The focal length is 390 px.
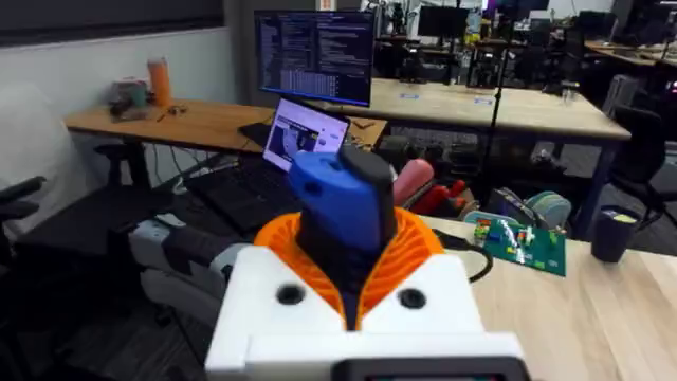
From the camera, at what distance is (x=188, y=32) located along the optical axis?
100.28 inches

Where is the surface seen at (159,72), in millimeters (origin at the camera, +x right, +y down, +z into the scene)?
(-960, -588, 2018)

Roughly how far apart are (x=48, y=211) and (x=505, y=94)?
8.209 feet

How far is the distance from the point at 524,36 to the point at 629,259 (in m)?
4.369

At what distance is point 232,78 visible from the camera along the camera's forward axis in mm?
3071

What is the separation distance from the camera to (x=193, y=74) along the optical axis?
264.1cm

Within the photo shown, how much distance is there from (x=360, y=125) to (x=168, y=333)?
1.250 metres

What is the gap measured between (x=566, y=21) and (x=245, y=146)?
15.281 feet

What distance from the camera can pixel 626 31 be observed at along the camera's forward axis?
14.424 ft

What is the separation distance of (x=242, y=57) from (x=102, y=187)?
5.131ft

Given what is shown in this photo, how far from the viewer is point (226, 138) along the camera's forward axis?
1.622m

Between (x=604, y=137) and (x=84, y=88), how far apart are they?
98.87 inches

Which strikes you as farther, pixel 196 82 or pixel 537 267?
pixel 196 82

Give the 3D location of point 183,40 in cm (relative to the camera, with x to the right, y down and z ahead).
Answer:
(-103.9, -94.0, 251.6)

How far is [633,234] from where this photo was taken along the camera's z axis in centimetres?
76.3

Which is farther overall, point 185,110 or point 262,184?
point 185,110

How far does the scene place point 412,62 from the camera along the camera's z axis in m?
2.843

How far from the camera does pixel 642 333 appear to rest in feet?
2.032

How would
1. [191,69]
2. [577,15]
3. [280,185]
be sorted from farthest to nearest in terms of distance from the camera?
[577,15] → [191,69] → [280,185]

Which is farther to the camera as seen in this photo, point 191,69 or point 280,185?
point 191,69

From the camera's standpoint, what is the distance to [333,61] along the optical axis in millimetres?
1564

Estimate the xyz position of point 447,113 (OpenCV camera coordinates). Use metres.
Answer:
(0.546, -0.372, 2.017)

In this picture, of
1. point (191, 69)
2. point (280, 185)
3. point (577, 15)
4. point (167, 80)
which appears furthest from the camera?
point (577, 15)
